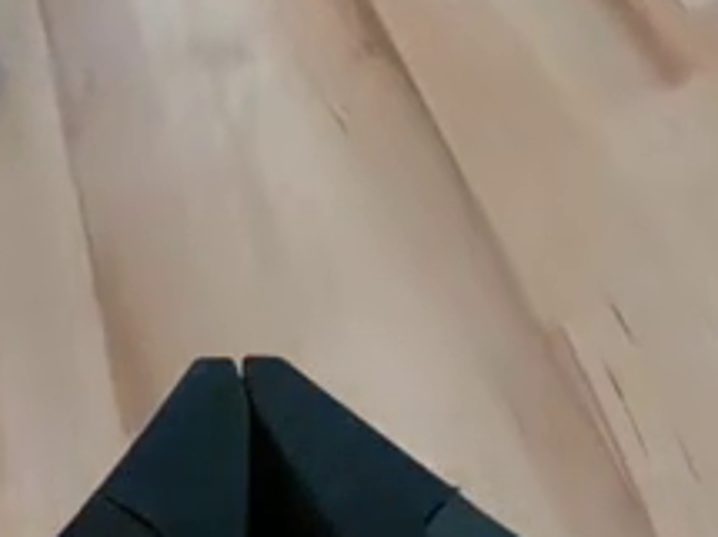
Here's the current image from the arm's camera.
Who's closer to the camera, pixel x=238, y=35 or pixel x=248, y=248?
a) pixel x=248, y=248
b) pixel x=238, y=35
a) pixel x=248, y=248
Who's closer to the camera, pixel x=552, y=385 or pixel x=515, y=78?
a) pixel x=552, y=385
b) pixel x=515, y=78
a) pixel x=552, y=385
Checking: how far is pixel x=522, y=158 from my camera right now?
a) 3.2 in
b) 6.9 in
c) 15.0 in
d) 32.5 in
c) 15.0 in
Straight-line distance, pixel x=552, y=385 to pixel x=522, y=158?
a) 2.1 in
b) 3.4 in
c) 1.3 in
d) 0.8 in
b) 3.4 in
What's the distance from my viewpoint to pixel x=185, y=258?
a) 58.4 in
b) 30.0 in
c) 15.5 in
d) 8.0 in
c) 15.5 in
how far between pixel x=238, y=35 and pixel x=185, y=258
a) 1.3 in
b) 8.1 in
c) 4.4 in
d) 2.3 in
c) 4.4 in
